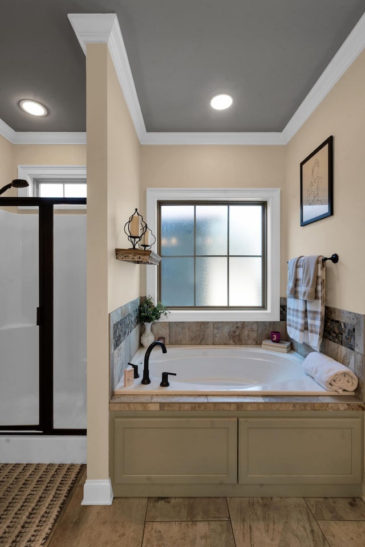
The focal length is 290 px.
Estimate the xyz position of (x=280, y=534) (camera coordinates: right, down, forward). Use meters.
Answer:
(0.47, 1.26, 1.40)

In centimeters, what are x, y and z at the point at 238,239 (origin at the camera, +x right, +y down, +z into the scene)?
(55, -34, 287)

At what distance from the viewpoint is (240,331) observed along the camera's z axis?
2.73 meters

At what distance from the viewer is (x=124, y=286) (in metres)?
2.00

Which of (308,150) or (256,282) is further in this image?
(256,282)

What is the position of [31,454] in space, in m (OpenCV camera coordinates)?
(-1.01, 1.21, 1.94)

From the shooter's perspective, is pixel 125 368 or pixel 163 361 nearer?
pixel 125 368

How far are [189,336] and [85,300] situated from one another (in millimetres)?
1093

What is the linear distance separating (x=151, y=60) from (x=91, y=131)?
2.08 feet

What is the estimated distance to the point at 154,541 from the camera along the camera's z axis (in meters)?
1.36

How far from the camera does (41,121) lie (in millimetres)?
2414

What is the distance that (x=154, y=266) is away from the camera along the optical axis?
2.73m

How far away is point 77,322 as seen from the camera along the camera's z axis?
79.1 inches

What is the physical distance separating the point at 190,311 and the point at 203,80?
184 cm

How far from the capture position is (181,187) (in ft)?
8.90

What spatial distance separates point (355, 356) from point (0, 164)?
3049mm

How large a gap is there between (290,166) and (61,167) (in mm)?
2077

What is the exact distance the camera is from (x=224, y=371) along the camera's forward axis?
8.43ft

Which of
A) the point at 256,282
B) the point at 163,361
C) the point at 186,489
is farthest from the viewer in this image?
the point at 256,282

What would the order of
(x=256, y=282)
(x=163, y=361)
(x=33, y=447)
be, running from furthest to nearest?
(x=256, y=282), (x=163, y=361), (x=33, y=447)

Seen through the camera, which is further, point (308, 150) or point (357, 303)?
point (308, 150)

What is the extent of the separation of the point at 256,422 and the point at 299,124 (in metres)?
2.26

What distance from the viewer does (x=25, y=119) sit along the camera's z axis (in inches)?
94.0
